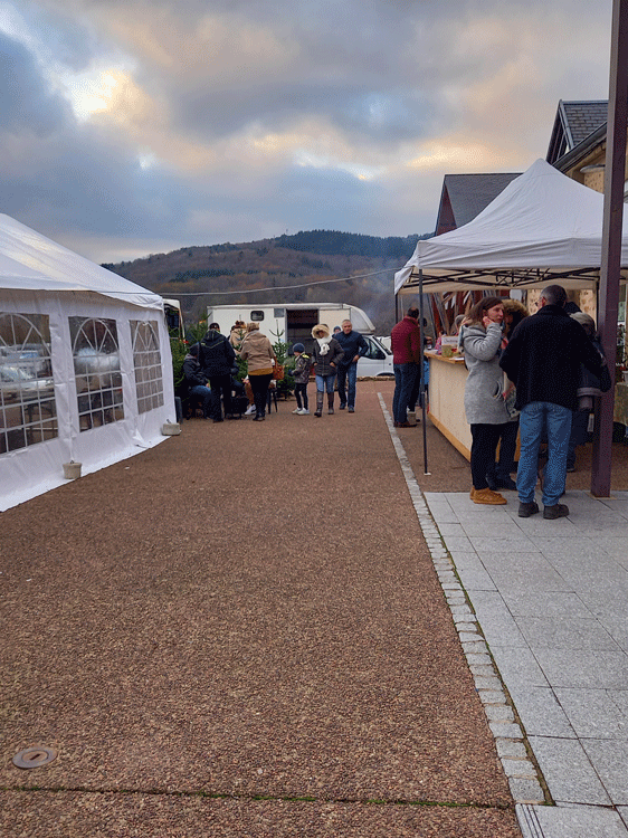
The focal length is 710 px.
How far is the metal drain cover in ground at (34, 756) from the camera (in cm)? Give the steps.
Endpoints: (12, 761), (56, 753)
Physical size: about 17.0 cm
Size in pixels = sqrt((56 - 12)^2 + (761 - 753)^2) = 45 px
Depth = focal length * physical size / size in pixels = 710 * 17.0 / 45 = 268.2 cm
